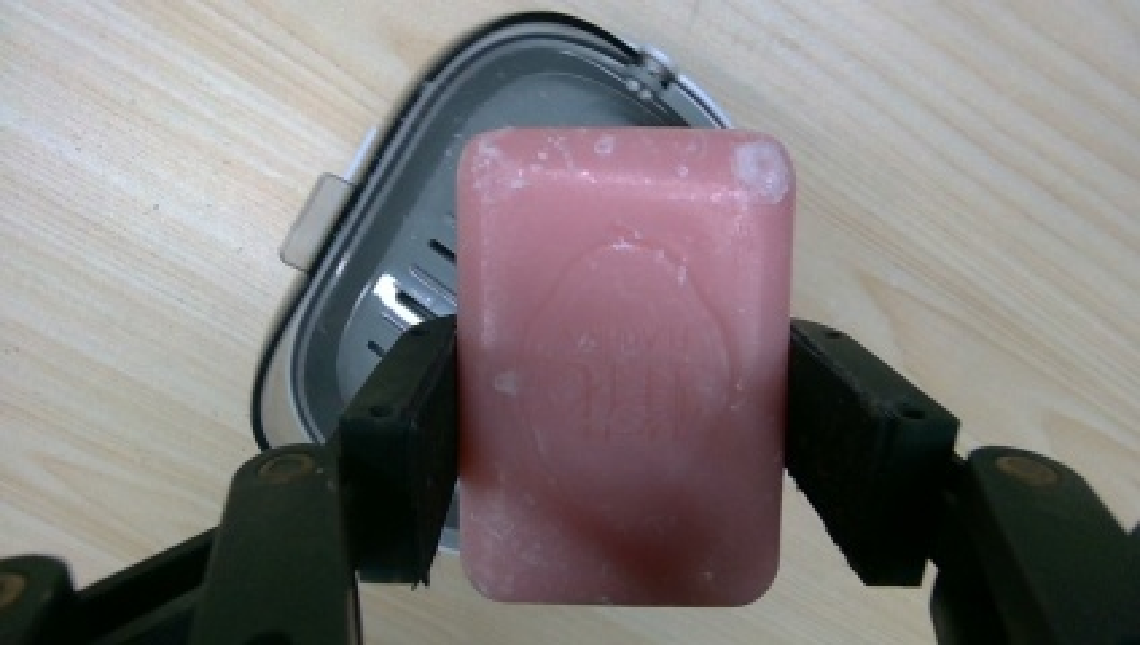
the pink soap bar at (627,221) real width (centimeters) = 4.7
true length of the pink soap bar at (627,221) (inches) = 2.7
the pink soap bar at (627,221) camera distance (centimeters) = 7.9
